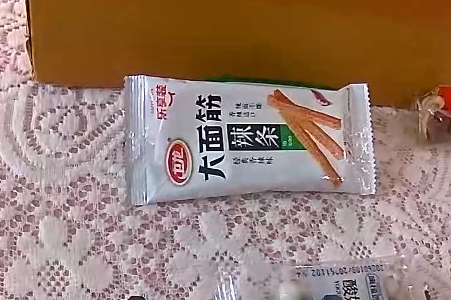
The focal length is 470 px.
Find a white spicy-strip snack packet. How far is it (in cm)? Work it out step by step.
Position in the image: (198, 140)
Opposite edges: (247, 82), (252, 192)
Span in the image = sqrt((252 - 247)**2 + (192 - 82)**2) = 110 px
Actual span ~ 5.6 cm
Distance from the camera = focal length * actual span / span in the image = 470 * 5.6 / 110 = 23.9 cm
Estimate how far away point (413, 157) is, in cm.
28.9
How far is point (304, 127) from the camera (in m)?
0.243
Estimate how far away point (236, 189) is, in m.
0.232
